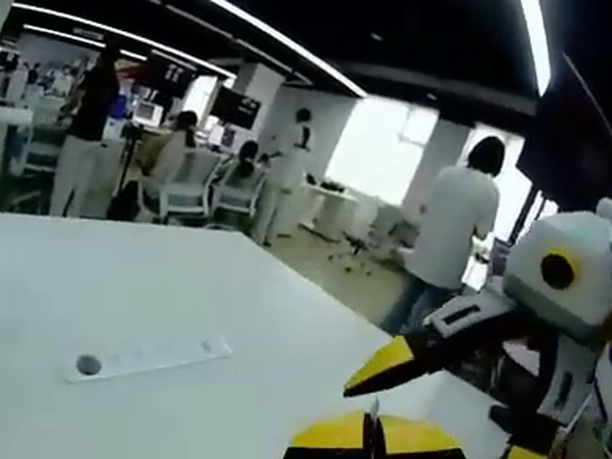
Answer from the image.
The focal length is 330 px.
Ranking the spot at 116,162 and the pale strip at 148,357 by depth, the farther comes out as the spot at 116,162.
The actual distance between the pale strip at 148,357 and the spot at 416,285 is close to 1.79 metres.
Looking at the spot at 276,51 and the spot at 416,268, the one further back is the spot at 276,51.
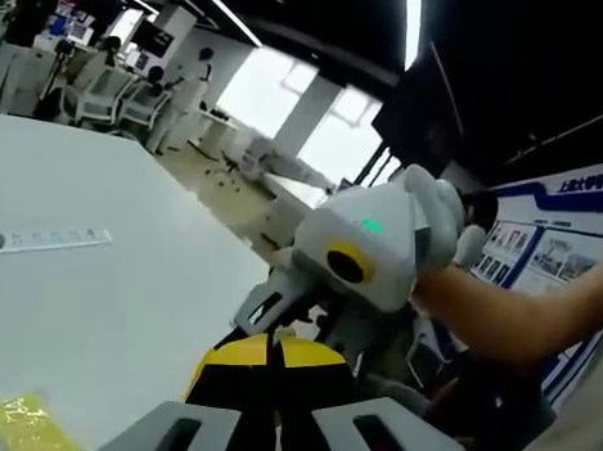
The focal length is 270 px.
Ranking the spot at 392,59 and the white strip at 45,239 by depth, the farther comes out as the spot at 392,59.
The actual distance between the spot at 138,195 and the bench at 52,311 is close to 0.48 metres.
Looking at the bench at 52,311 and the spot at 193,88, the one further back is the spot at 193,88.
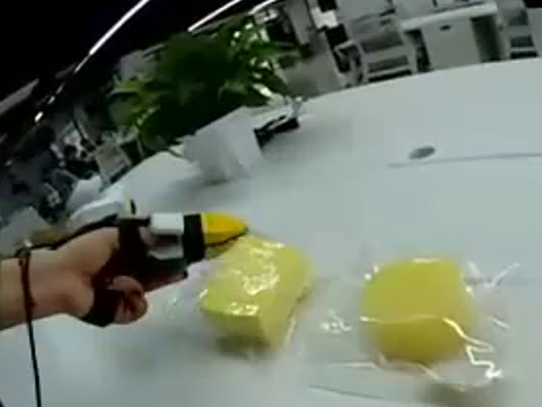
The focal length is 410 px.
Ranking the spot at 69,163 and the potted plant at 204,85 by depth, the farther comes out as the spot at 69,163.
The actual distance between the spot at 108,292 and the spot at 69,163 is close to 6.12 metres.
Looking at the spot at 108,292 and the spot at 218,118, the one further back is the spot at 218,118.
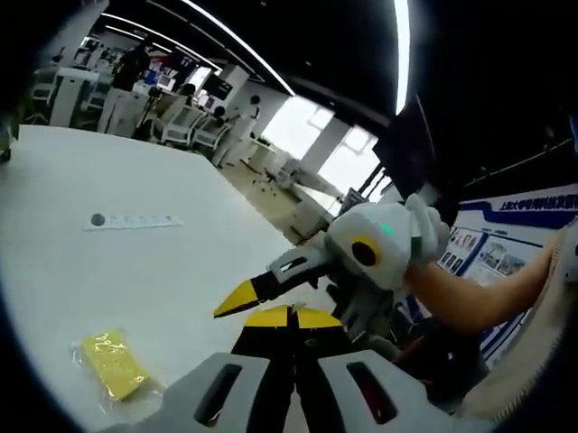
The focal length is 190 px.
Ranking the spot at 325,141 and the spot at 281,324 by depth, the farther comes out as the spot at 325,141.
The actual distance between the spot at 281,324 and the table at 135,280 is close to 0.34 metres.
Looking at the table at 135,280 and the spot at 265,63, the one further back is the spot at 265,63.
